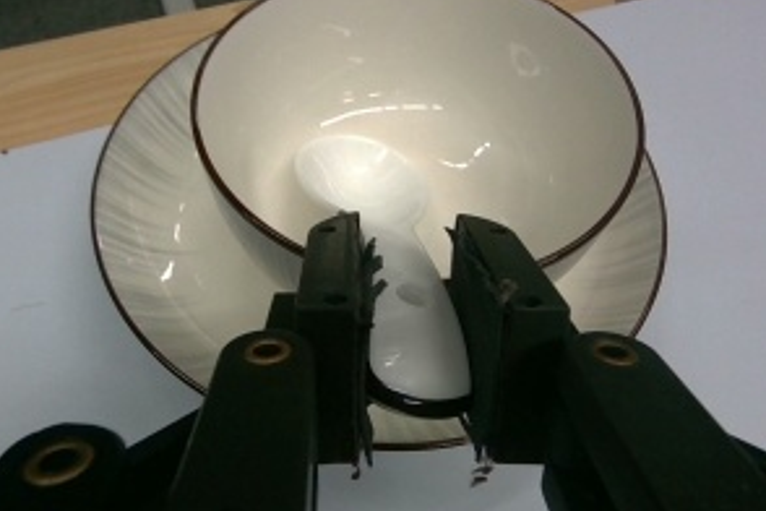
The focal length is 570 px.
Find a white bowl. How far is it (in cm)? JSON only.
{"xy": [418, 58], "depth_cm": 18.5}
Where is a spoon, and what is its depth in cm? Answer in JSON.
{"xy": [428, 363], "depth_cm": 9.0}
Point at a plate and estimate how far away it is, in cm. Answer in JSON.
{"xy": [194, 272], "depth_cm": 18.3}
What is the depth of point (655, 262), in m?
0.166
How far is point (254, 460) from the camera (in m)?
0.054
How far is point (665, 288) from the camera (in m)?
0.198
